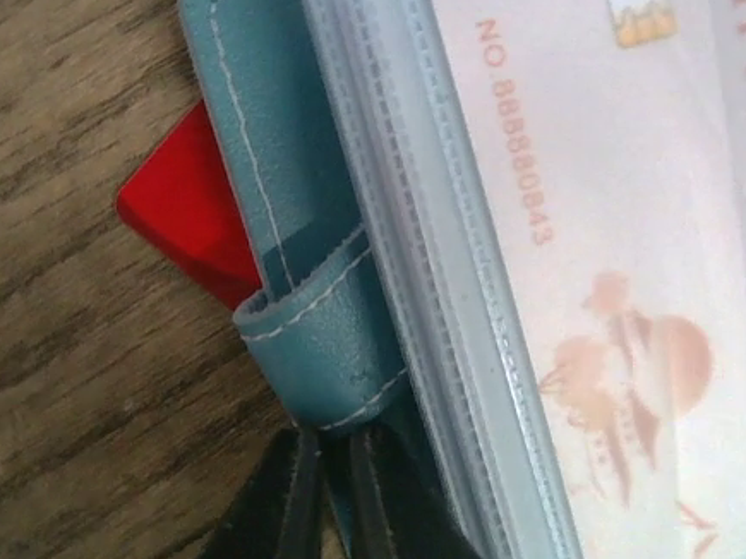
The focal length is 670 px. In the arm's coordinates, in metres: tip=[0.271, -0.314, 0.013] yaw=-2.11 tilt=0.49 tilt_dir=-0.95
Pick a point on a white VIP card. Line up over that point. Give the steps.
White VIP card: at (577, 23)
Where the gripper would land: (335, 466)
Gap right in the image ≈ 0.026 m
Gap up in the image ≈ 0.058 m
Image right, in the arm's axes = (cos(yaw), sin(yaw)) = (cos(-2.11), sin(-2.11)) = (-0.513, -0.858)
Image up, in the arm's axes = (-sin(yaw), cos(yaw)) = (0.858, -0.513)
Move = gap right * image right + gap up * image up = 0.026 * (-0.513, -0.858) + 0.058 * (0.858, -0.513) = (0.036, -0.052) m
New position = tip + move = (0.271, -0.314) + (0.036, -0.052) = (0.307, -0.366) m
Length of the move = sqrt(0.036^2 + (-0.052)^2) = 0.063 m
Already lined up (within 0.02 m)? 0.063 >= 0.02, so no
